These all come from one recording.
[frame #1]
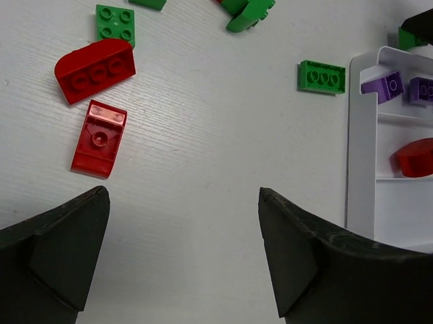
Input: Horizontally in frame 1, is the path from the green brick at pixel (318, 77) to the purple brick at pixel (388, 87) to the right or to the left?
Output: right
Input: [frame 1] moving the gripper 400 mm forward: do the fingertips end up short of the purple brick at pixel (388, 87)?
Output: no
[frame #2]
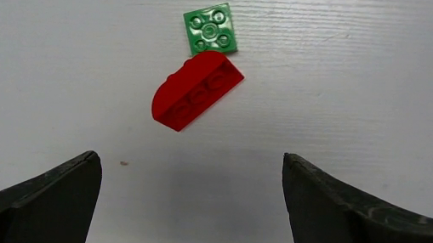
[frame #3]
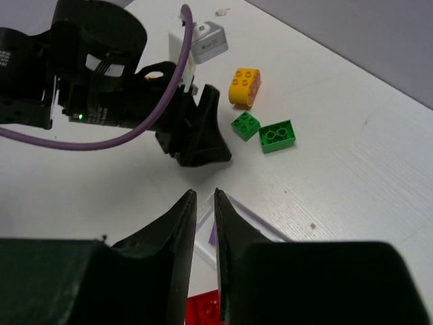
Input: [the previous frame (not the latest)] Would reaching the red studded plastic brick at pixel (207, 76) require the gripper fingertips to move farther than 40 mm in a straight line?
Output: yes
